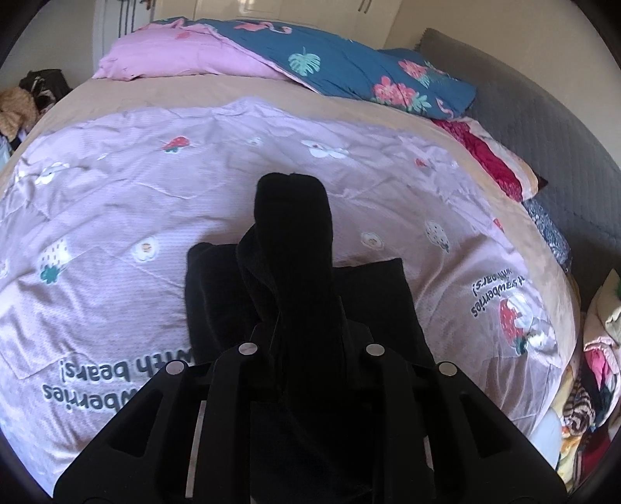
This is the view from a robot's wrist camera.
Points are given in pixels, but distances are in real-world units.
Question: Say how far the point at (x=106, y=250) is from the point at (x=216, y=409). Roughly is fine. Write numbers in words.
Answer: Two hundred eighty-one millimetres

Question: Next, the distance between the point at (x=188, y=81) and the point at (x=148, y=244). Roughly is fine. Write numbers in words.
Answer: Seven hundred twelve millimetres

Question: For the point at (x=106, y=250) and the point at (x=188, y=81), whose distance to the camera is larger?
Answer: The point at (x=188, y=81)

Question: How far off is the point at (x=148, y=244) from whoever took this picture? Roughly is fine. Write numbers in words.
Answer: Two hundred thirty-seven millimetres

